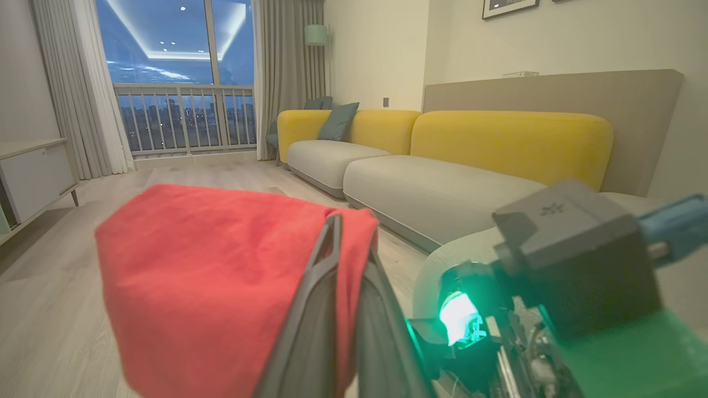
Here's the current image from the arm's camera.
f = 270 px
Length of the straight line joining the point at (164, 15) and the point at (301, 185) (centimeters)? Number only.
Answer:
277.4
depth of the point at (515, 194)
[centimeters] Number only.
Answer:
109.2
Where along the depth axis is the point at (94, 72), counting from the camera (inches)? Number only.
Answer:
101.5
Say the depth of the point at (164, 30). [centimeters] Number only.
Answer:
317.8
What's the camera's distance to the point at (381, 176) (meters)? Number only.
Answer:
1.588
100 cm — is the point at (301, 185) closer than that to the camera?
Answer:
no
